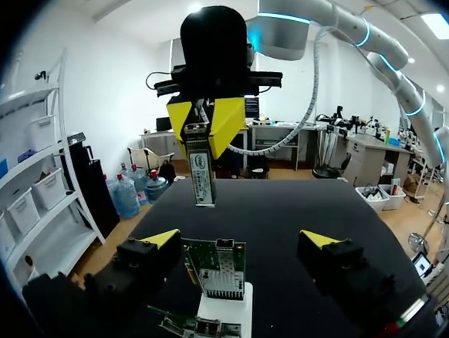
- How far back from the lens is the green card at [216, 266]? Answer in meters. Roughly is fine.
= 0.15
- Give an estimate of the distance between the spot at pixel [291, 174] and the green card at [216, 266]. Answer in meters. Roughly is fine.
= 2.50
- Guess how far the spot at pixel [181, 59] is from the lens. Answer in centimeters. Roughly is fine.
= 250
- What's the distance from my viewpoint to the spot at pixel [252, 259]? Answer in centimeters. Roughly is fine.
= 27
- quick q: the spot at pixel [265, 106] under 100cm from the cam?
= No
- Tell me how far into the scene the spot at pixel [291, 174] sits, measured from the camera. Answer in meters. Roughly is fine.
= 2.41
